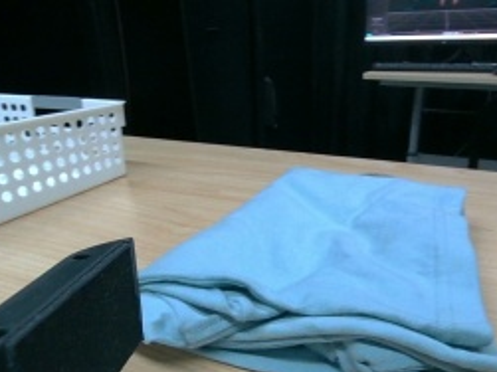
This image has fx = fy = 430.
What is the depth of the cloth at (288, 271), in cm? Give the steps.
True span ≈ 16.8 cm
Opposite edges: (164, 253), (481, 301)
Span in pixels = √((481 − 164)² + (301 − 253)²) = 321 px
Depth = focal length × true span / span in pixels = 430 × 16.8 / 321 = 22.5 cm
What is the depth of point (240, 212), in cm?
32.2
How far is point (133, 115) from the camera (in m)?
1.623
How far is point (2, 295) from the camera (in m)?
0.264
